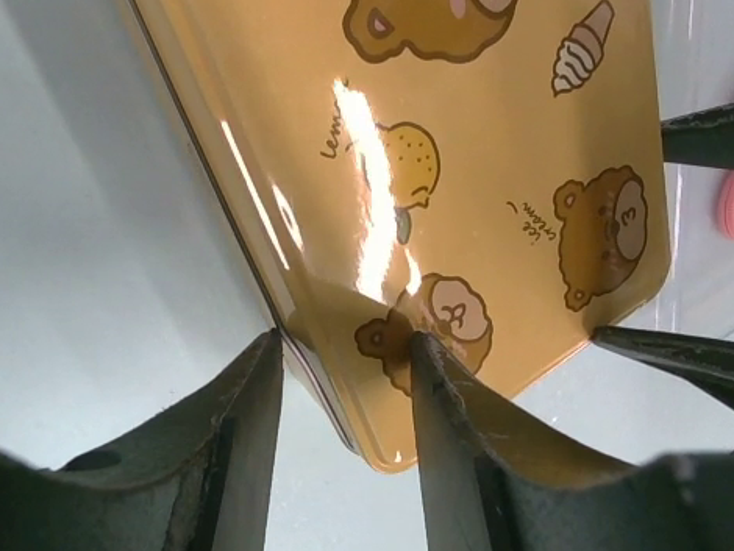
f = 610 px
In camera coordinates, pixel column 124, row 108 has a depth of sixteen centimetres.
A straight line from pixel column 356, row 508 to pixel column 667, row 406 would be twenty-one centimetres long.
Pixel column 716, row 103 is farther from the camera than pixel column 308, row 400 by five centimetres.
Measured from the camera, pixel column 49, row 401 is eighteen centimetres away.
Of pixel column 356, row 508 and pixel column 667, row 406, the shallower in depth is pixel column 356, row 508.
The vector from pixel column 384, row 395 to pixel column 124, row 108 has a length of ten centimetres.
The distance from the camera to pixel column 384, row 395 comes out to sixteen centimetres.
